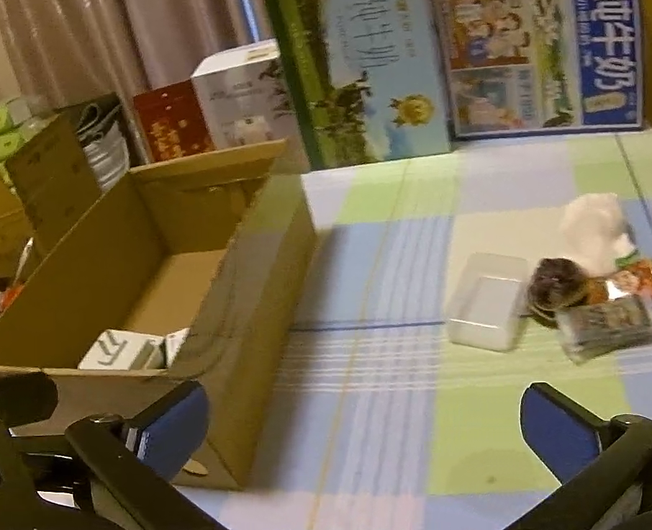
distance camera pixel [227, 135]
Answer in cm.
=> 76.9
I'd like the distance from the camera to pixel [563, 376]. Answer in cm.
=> 38.6
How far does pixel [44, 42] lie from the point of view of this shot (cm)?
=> 174.6
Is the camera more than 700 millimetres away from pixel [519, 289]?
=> no
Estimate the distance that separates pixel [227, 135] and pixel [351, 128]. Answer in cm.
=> 18.5
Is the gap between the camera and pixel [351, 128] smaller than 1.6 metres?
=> yes
